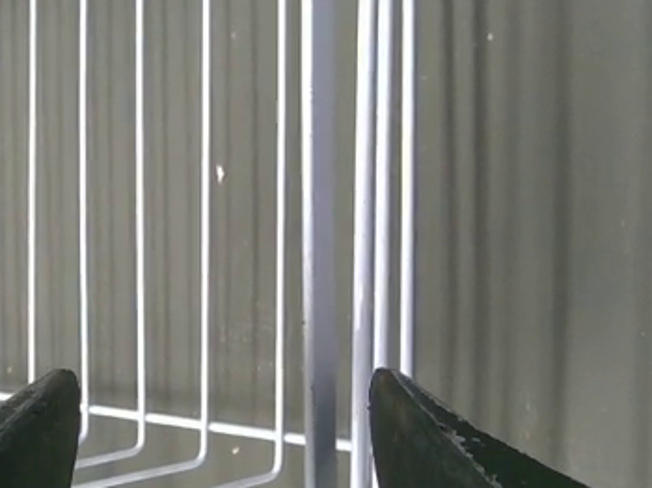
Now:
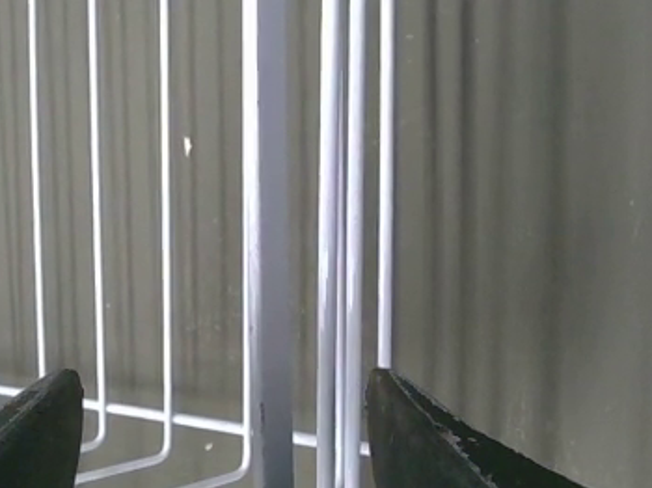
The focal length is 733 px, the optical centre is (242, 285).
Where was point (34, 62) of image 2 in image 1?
[82, 99]
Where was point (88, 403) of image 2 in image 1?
[126, 411]
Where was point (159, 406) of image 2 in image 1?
[195, 415]
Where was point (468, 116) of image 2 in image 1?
[478, 149]
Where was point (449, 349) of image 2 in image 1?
[462, 357]
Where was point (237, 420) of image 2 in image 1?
[268, 426]
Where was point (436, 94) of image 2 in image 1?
[449, 129]
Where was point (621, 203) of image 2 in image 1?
[614, 225]
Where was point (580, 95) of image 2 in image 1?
[576, 131]
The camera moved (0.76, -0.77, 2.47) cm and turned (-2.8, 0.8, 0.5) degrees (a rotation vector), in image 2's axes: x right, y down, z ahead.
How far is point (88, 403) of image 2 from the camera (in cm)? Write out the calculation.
In image 1: (126, 411)
Lens distortion: small
With the camera's turn undone = (126, 411) rotated by (2.8, -0.8, -0.5) degrees = (117, 376)
Disparity in x = 117 - 88 = 29 px
Pixels from centre = 117 - 242 = -125 px
Depth = (focal length * move right - pixels from centre * move ahead) / disparity = (733 * 0.76 - (-125) * 2.47) / 29 = (557.08 - (-308.75)) / 29 = 865.83 / 29 = 29.9 cm
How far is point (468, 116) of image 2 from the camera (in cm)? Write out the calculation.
In image 1: (478, 149)
Lens distortion: small
With the camera's turn undone = (478, 149) rotated by (2.8, -0.8, -0.5) degrees = (468, 110)
Disparity in y = 110 - 116 = -6 px, too small to triangulate
Depth ~ 20.5 cm
